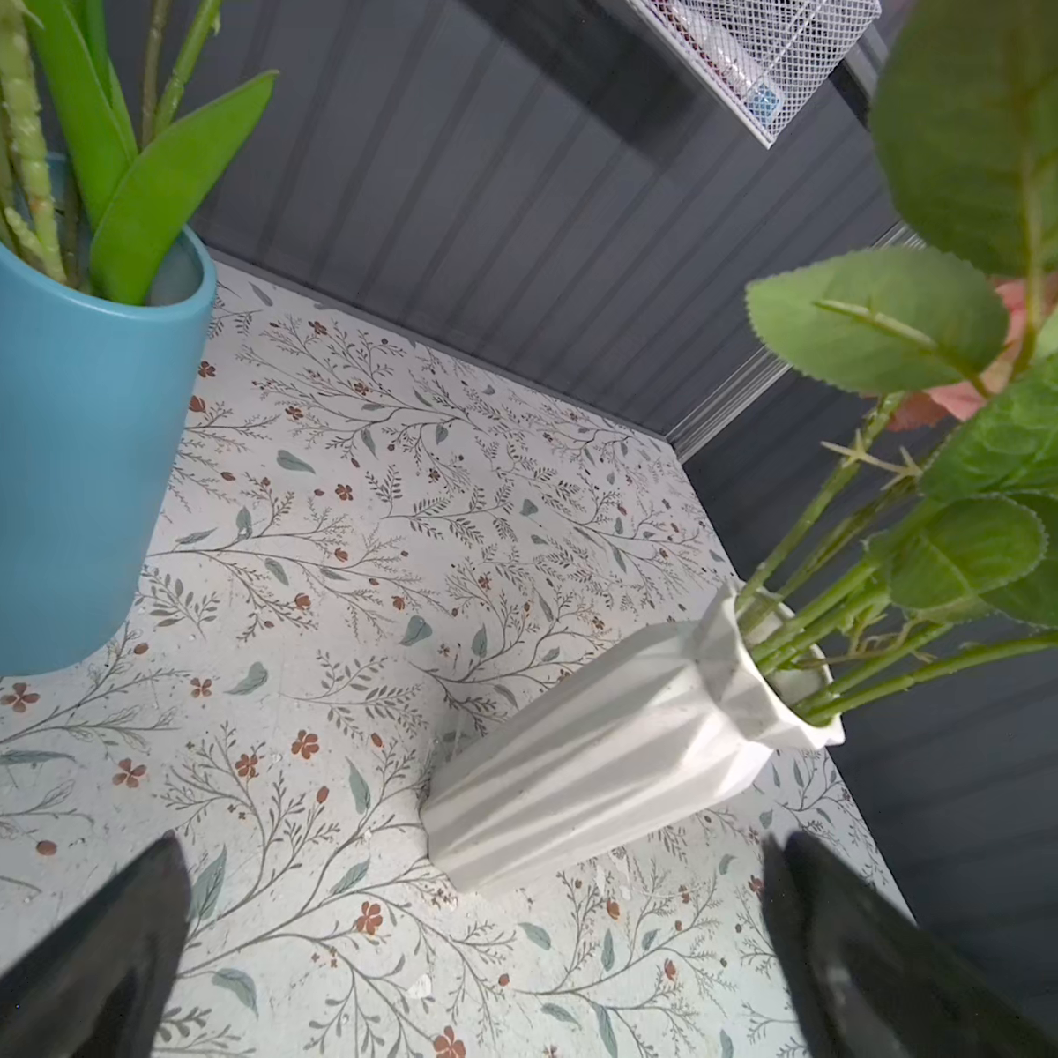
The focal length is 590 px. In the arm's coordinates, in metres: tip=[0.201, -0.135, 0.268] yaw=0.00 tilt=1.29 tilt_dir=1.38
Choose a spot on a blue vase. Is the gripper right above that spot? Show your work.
Blue vase: pixel (53, 376)
Going straight down, the gripper lands at: (139, 1044)
Gap right in the picture ≈ -0.110 m
Gap up in the picture ≈ 0.130 m
Picture right, in the arm's axes = (cos(yaw), sin(yaw)) = (cos(0.00), sin(0.00)) = (1.000, 0.000)
Picture up, in the arm's axes = (-sin(yaw), cos(yaw)) = (0.000, 1.000)
Move = gap right × picture right + gap up × picture up = -0.110 × (1.000, 0.000) + 0.130 × (0.000, 1.000) = (-0.110, 0.130) m
Goal = tip + move = (0.201, -0.135) + (-0.110, 0.130) = (0.091, -0.005) m
Length of the move = √((-0.110)² + 0.130²) = 0.170 m
Lined up (within 0.02 m)? 0.170 ≥ 0.02, so no
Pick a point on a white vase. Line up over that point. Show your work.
White vase: pixel (665, 725)
Going straight down, the gripper lands at: (139, 1044)
Gap right in the picture ≈ 0.139 m
Gap up in the picture ≈ 0.089 m
Picture right, in the arm's axes = (cos(yaw), sin(yaw)) = (cos(0.00), sin(0.00)) = (1.000, 0.000)
Picture up, in the arm's axes = (-sin(yaw), cos(yaw)) = (0.000, 1.000)
Move = gap right × picture right + gap up × picture up = 0.139 × (1.000, 0.000) + 0.089 × (0.000, 1.000) = (0.139, 0.089) m
Goal = tip + move = (0.201, -0.135) + (0.139, 0.089) = (0.340, -0.046) m
Length of the move = √(0.139² + 0.089²) = 0.165 m
Already lined up (within 0.02 m)? 0.165 ≥ 0.02, so no
